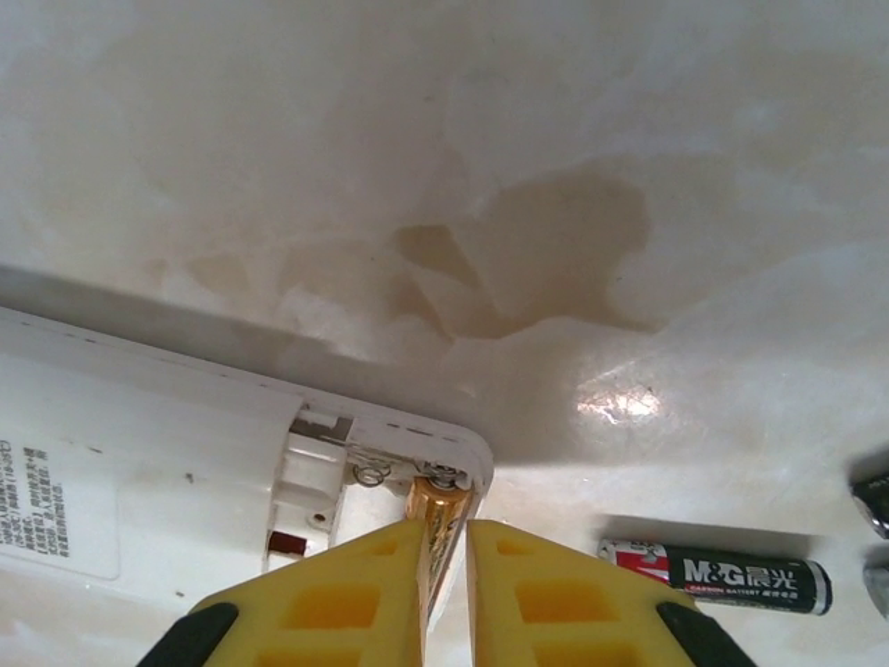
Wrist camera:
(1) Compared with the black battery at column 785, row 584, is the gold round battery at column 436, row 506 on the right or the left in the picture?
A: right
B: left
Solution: B
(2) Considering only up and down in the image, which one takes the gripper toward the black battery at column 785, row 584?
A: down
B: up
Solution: A
